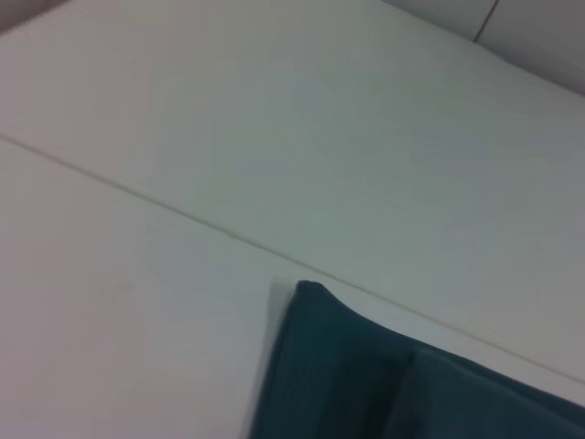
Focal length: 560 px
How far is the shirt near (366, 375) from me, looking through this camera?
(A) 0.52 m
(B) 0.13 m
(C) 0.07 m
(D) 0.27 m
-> (D)
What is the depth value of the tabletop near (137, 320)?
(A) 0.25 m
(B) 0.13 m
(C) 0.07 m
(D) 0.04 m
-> (A)
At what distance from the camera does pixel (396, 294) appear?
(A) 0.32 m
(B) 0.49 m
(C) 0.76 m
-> (A)
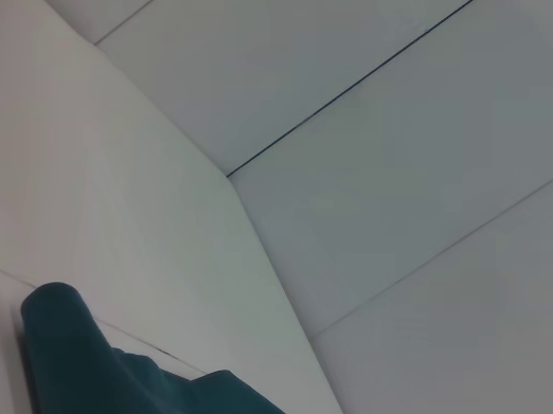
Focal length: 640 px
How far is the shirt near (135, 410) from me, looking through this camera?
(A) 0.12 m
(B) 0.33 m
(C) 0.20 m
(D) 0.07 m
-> (B)
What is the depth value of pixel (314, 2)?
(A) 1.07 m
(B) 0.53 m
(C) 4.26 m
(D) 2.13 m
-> (A)
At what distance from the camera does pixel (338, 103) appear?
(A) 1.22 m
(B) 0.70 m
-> (A)
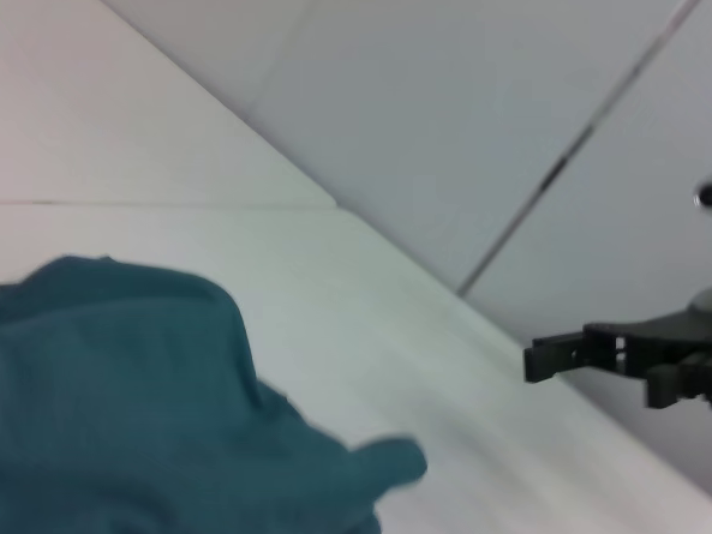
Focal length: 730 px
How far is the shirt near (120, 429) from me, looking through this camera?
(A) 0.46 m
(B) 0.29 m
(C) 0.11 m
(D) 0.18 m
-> (B)
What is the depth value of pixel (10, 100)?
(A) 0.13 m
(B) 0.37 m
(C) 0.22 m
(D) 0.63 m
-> (D)
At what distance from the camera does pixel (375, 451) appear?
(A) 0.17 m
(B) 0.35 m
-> (B)
